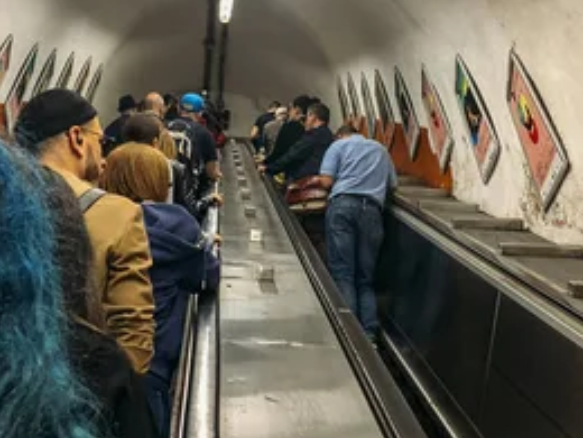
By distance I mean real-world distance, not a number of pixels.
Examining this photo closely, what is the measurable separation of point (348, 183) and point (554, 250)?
1776mm

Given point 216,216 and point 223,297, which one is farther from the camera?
point 216,216

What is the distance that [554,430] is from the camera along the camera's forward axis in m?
3.82

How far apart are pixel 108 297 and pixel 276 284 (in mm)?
2622

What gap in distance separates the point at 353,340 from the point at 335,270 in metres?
2.38

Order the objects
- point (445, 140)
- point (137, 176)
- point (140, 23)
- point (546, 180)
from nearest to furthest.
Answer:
point (137, 176) → point (546, 180) → point (445, 140) → point (140, 23)

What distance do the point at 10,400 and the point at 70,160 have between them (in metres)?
1.68

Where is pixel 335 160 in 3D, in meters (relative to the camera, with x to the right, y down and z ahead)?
(0.34, -0.47, 6.47)

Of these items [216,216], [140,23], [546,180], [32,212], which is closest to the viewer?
[32,212]

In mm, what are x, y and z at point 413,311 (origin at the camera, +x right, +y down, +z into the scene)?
(964, 710, 6677)

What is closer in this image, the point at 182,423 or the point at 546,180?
the point at 182,423

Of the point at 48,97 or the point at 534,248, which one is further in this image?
the point at 534,248

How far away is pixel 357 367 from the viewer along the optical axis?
11.5 feet

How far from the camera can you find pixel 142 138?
3.81 metres

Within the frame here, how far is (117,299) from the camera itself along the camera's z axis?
2225 millimetres

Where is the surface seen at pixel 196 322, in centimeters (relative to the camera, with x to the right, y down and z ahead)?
(-50, 53, 432)

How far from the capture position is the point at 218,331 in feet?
12.7

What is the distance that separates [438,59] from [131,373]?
20.8ft

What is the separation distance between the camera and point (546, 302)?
4128 mm

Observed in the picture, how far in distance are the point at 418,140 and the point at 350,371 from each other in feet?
21.8

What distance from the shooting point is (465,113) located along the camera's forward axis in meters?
7.28

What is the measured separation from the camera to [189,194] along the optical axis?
5.71 meters

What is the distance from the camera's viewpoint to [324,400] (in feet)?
10.1
